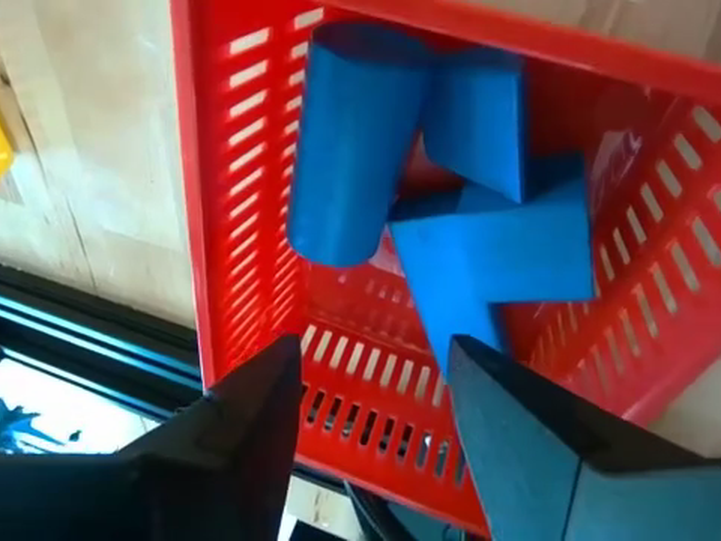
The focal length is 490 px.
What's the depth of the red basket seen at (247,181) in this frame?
12.4 cm
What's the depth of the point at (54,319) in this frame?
25.0 cm
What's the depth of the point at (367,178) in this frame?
12.6 cm
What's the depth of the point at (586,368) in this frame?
14.0 cm
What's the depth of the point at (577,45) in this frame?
7.3 cm
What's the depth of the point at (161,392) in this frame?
28.2 cm
